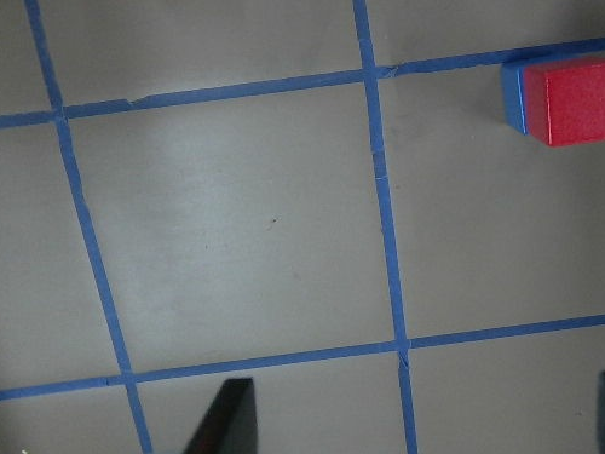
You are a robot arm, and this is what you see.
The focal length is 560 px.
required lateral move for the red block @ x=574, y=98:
Right.
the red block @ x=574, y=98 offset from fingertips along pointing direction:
20.4 cm.
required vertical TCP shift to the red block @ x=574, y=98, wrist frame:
8.9 cm up.
